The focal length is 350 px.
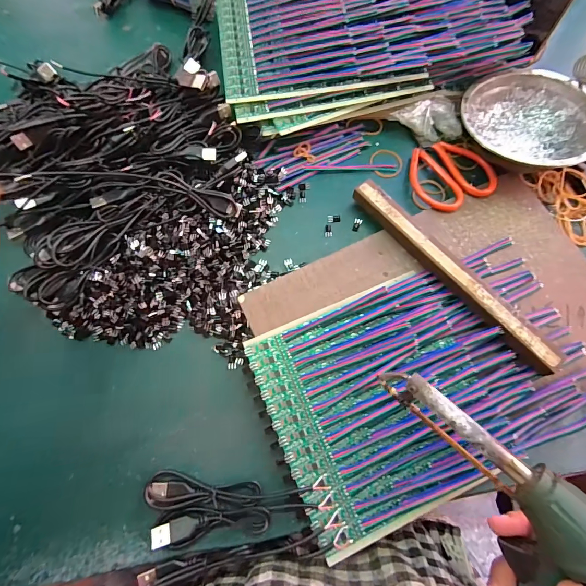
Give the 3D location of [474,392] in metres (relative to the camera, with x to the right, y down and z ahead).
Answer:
(0.143, 0.077, 0.281)

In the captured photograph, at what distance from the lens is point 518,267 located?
0.316 metres

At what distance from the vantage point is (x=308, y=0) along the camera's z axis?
0.351 m

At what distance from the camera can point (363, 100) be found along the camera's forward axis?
33.7 centimetres

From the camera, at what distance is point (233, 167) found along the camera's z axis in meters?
0.328

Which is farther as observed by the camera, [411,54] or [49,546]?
[411,54]

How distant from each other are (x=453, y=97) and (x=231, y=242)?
266mm

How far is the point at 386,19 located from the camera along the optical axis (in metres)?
0.332

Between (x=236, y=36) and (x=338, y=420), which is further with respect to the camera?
(x=236, y=36)

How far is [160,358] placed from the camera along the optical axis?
0.304m

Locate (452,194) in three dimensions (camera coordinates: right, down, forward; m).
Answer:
(0.157, -0.097, 0.341)

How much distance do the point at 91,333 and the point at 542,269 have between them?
1.310 ft

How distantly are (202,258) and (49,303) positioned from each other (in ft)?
0.428

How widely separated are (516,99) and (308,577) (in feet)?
1.562

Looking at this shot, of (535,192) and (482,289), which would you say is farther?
(535,192)

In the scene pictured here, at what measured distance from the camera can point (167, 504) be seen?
263mm

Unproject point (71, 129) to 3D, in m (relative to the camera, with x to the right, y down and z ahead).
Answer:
(-0.193, -0.143, 0.307)

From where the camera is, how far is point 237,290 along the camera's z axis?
312 mm

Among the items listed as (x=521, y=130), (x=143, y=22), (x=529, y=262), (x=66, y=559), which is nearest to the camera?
(x=66, y=559)

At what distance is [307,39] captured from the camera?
0.339m

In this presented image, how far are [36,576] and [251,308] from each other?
23.6 cm

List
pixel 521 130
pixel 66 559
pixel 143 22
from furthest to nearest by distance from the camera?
pixel 143 22 > pixel 521 130 > pixel 66 559

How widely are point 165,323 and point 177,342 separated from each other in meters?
0.020
